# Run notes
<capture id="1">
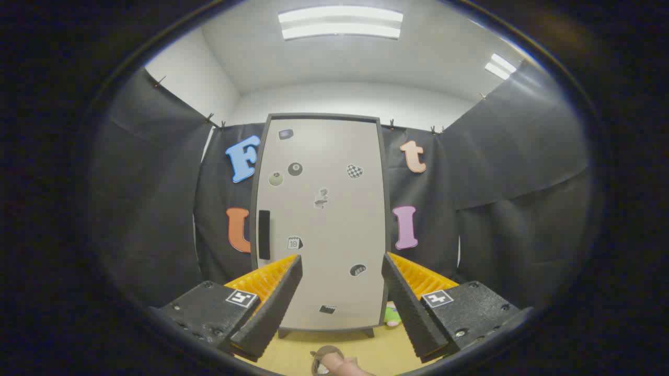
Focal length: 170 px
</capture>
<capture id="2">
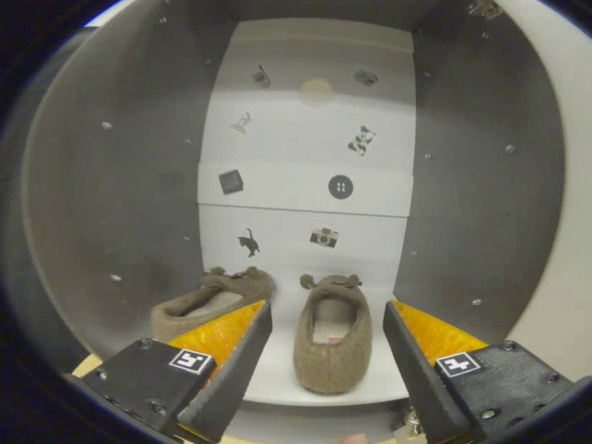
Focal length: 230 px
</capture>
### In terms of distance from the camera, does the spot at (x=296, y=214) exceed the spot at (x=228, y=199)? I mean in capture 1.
No.

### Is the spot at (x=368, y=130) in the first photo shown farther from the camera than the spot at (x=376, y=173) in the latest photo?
Yes.

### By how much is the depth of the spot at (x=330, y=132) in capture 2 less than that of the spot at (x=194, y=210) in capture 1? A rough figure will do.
669 millimeters.

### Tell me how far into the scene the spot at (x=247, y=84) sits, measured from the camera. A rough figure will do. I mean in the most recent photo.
327 millimeters.

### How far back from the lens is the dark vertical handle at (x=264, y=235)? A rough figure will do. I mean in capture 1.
389 millimeters.

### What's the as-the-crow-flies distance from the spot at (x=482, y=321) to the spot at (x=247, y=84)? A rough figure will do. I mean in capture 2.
486 millimeters.

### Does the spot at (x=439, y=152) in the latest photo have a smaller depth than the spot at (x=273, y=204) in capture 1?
Yes.

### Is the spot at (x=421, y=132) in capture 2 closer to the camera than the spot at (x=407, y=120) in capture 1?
Yes.

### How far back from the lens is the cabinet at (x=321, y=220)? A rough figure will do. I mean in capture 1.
436 millimeters.

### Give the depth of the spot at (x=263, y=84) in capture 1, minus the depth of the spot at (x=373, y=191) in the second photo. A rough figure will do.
1360 millimeters.

